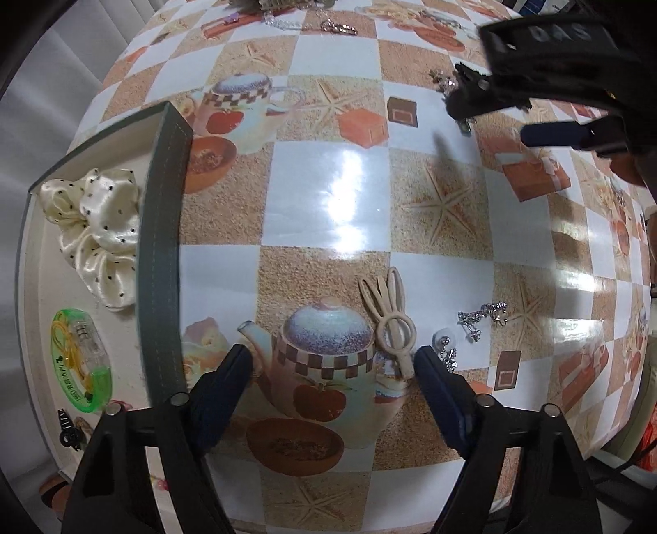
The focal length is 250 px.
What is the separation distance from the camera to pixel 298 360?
0.12 meters

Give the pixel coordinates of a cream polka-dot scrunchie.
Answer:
(96,230)

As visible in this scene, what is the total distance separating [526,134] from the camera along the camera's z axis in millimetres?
113

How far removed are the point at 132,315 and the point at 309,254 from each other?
0.373 feet

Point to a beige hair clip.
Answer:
(390, 318)

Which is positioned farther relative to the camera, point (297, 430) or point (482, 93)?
point (297, 430)

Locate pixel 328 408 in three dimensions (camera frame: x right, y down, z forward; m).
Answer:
(-0.001, 0.066, 0.119)

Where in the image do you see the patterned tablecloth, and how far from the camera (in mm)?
(329, 197), 128 mm

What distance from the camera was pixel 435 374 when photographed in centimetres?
9.1

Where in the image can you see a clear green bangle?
(79, 359)

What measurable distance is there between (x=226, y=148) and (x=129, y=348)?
0.14m

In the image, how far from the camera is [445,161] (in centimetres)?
13.2

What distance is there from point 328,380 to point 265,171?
11.6 centimetres

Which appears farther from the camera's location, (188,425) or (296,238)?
(296,238)

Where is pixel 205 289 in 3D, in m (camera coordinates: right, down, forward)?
(-0.067, 0.005, 0.124)

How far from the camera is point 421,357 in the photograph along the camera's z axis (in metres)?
0.11

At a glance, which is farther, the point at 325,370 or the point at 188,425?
the point at 325,370

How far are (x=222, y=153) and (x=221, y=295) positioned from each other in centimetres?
8.5

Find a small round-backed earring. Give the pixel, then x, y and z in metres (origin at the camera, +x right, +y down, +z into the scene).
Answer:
(443, 339), at (0.060, 0.032, 0.124)

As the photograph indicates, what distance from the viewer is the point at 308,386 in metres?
0.12

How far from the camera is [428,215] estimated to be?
129 millimetres

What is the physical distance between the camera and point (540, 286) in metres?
0.13
